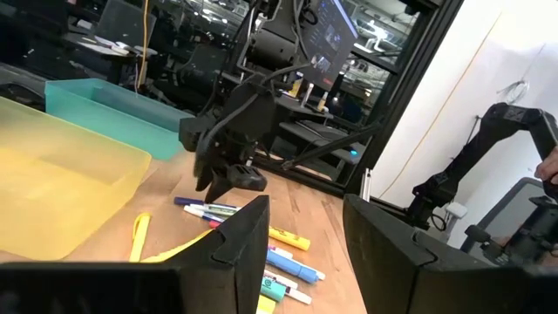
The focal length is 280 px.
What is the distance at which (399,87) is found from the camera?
28.57 inches

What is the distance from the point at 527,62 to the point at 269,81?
0.843 meters

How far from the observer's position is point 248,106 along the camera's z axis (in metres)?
0.350

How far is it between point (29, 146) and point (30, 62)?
1.837 metres

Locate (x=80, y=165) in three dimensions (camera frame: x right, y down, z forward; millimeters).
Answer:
(-296, 8, 412)

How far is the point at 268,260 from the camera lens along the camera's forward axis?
1.311 feet

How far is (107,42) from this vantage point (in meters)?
2.064

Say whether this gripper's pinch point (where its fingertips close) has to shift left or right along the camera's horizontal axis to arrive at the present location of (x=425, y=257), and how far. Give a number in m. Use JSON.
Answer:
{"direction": "right", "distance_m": 0.021}

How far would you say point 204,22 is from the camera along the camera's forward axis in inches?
108.85

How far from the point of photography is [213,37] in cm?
279.7

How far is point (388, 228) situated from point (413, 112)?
0.814m

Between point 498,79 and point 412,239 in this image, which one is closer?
point 412,239

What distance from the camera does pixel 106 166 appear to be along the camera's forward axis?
41.4 centimetres

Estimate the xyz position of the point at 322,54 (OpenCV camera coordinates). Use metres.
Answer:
(0.180, -0.463, 1.242)

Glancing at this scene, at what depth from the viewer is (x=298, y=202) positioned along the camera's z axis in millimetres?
652

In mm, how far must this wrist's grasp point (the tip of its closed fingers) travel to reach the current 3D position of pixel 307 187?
672

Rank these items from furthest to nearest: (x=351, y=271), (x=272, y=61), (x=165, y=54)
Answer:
(x=165, y=54) → (x=351, y=271) → (x=272, y=61)

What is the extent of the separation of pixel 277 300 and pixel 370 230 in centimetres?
30.2

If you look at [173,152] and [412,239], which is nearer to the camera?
[412,239]

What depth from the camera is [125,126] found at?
53.0 centimetres

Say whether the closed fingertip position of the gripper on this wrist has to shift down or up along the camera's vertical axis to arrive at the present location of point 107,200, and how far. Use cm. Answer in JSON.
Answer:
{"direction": "down", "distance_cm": 2.7}

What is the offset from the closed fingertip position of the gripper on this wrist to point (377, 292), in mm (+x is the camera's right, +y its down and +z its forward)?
(16, 17, -33)

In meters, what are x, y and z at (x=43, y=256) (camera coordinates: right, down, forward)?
(-0.222, 0.091, 0.260)

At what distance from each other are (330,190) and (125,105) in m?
0.570

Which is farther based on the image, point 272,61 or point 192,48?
point 192,48

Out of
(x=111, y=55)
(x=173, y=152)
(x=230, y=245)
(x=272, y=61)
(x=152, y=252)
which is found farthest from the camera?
(x=111, y=55)

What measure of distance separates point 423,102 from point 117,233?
79.0 centimetres
